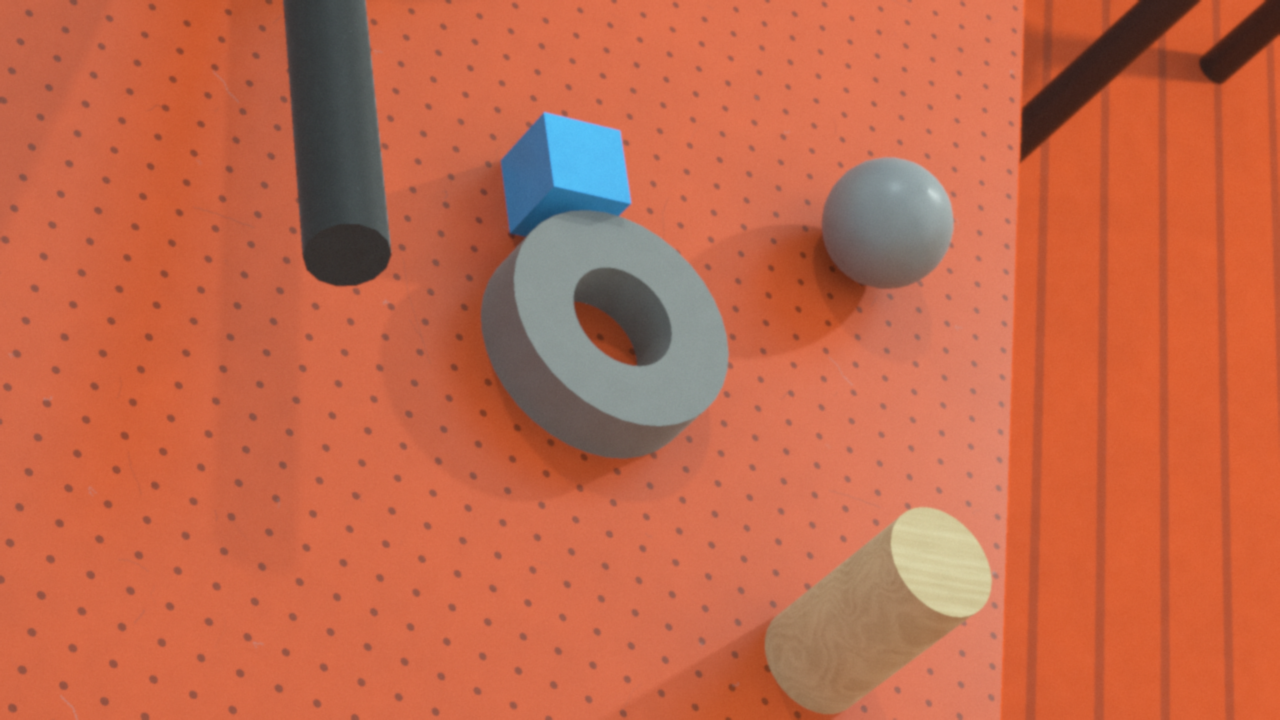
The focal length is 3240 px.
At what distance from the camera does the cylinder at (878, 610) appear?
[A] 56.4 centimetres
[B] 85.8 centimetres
B
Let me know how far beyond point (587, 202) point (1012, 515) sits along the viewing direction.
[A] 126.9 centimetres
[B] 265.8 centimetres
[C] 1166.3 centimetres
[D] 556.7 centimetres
A
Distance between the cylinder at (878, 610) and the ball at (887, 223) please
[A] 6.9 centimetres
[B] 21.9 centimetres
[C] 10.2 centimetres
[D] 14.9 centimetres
D
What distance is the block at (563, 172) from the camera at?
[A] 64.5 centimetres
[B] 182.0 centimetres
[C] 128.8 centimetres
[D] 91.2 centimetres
D
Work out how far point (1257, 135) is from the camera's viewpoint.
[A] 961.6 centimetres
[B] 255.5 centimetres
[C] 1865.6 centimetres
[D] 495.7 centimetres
B
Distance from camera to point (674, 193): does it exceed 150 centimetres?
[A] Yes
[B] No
B
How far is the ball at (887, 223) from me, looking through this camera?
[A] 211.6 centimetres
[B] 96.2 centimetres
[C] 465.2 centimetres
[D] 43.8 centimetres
B
